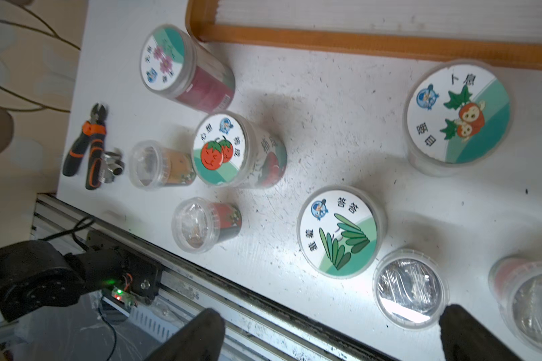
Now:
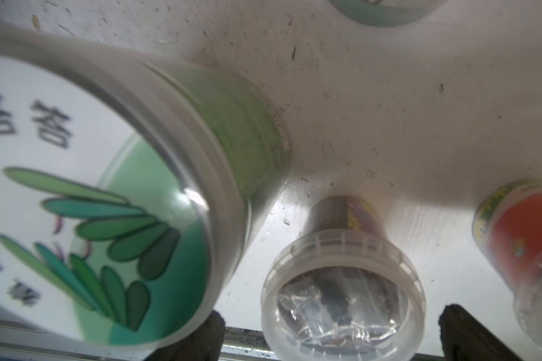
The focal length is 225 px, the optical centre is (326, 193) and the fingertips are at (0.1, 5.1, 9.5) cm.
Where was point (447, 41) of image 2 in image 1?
[465, 184]
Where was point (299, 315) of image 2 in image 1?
[389, 285]
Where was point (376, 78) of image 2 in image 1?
[431, 195]
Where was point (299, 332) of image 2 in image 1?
[387, 292]
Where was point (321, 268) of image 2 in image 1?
[402, 260]
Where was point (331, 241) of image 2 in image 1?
[408, 251]
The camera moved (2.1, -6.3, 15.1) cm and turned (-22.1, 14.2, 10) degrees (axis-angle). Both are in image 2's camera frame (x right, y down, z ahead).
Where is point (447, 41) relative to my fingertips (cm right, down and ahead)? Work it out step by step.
Match in image 1: (465, 184)
Lens distortion: small
With the camera's turn undone = (465, 184) rotated by (22.1, -14.2, -10) degrees = (396, 77)
Disparity in x = 396 - 447 = -51 px
Pixels from centre = 396 - 326 = 70 px
Depth = (focal length × move right - pixels from centre × move ahead) / disparity = (225 × 2.1 - 70 × 15.1) / (-51) = (472.5 - 1057) / (-51) = -584.5 / (-51) = 11.5 cm
Right of the camera ≈ 6.2 cm
Down from the camera ≈ -7.3 cm
Offset = (right, down, depth) - fingertips = (6.2, -7.3, 11.5) - (0.1, 5.1, 9.5) = (6.1, -12.4, 2.0) cm
Would the fingertips close on that exact spot? no
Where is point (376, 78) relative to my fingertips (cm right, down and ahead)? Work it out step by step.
Match in image 1: (431, 195)
Lens distortion: small, but non-square pixels can throw off triangulation
Estimated depth ≈ 11.8 cm
Right of the camera ≈ 2.6 cm
Down from the camera ≈ -5.6 cm
Offset = (right, down, depth) - fingertips = (2.6, -5.6, 11.8) - (0.1, 5.1, 9.5) = (2.5, -10.7, 2.3) cm
Would the fingertips close on that exact spot? no
